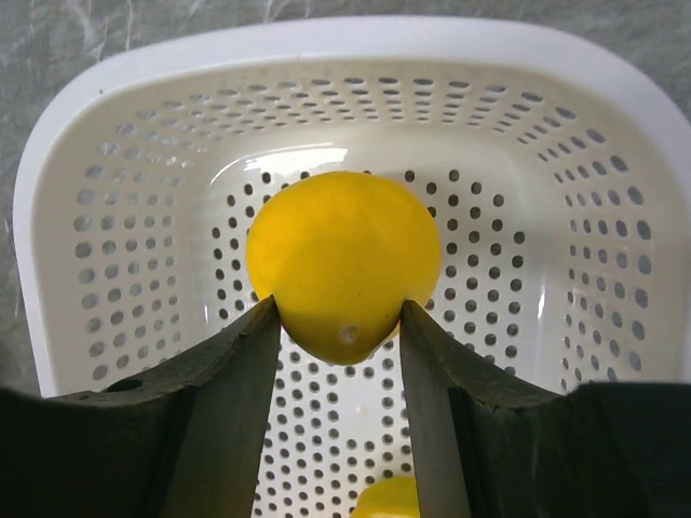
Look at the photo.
more distant: the yellow fruit near 343,248 or the spot at 75,200	The spot at 75,200.
the spot at 298,420 depth (from camera)	9.9 inches.
distance camera to the spot at 125,160	7.0 inches.
camera range to the spot at 512,283	8.3 inches.
the spot at 574,142 depth (from camera)	5.8 inches.
closest to lens, the spot at 588,319 or the spot at 324,432	The spot at 588,319.
estimated 3D distance, the yellow fruit near 343,248 to the spot at 125,160	4.4 inches.
